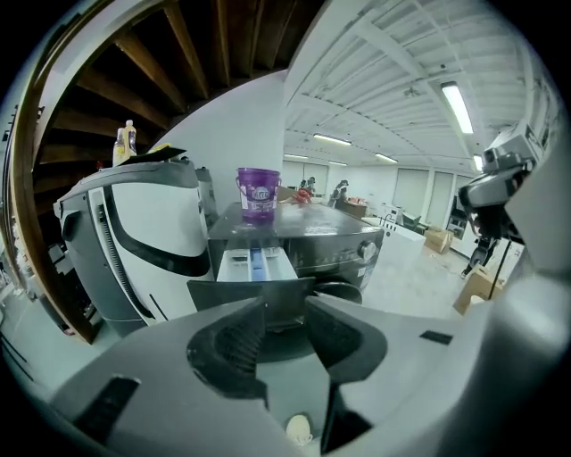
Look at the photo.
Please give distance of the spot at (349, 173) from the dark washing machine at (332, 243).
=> 23.0 ft
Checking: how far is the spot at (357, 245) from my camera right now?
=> 1.4 ft
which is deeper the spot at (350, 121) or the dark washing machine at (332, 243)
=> the spot at (350, 121)
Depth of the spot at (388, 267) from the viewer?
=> 6.9 ft
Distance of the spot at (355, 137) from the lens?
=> 10.8 ft
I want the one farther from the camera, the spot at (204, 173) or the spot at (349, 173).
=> the spot at (349, 173)
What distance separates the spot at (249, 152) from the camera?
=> 4.9 ft
